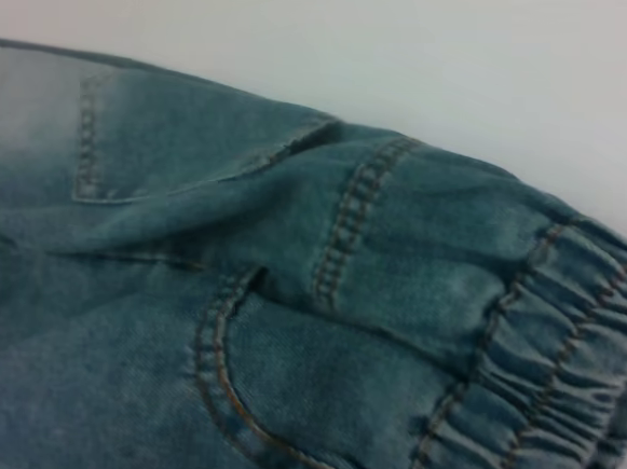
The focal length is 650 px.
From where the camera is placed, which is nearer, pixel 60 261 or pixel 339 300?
pixel 339 300

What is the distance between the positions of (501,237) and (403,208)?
0.036m

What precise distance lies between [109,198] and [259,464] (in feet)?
0.447

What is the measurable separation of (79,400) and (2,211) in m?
0.109

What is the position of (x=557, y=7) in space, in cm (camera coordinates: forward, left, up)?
(29.1, -10.7, 10.0)

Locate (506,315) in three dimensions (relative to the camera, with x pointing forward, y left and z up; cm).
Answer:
(21.7, -6.4, -2.7)

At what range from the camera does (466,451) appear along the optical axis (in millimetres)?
209

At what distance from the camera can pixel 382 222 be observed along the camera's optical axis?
0.785 ft

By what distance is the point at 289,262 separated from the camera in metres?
0.255

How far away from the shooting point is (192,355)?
0.811ft

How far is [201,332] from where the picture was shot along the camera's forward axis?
25.1 centimetres

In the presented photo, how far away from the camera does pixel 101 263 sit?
0.287 metres

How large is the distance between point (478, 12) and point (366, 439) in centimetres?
19.8

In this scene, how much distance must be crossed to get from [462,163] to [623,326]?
80 millimetres

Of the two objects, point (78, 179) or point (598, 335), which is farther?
point (78, 179)

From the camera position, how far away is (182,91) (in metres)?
0.311

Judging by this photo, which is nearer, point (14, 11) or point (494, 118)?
point (494, 118)

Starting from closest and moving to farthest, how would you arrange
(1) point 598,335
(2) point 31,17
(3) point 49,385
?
1. (1) point 598,335
2. (3) point 49,385
3. (2) point 31,17

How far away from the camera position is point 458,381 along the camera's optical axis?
0.730 feet

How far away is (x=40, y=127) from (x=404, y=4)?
0.613 ft

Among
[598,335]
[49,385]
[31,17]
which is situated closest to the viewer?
[598,335]

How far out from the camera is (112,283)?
0.926ft

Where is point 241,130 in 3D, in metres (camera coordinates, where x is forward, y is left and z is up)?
(0.289, 0.032, 0.046)
